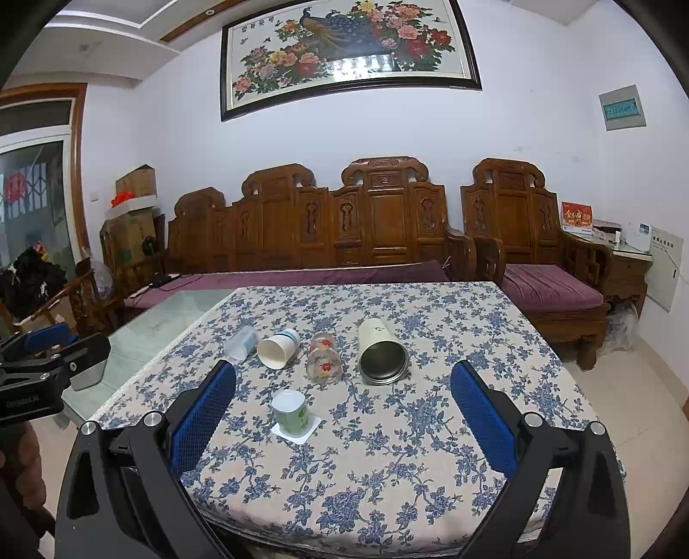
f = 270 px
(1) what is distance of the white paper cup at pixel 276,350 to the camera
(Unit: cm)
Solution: It's 51.6 centimetres away.
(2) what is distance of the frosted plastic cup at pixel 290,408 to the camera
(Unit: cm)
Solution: It's 34.1 centimetres away.
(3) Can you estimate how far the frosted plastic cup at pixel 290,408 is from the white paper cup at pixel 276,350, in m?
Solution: roughly 0.192 metres
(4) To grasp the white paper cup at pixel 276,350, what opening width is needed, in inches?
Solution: 2.3 inches wide.
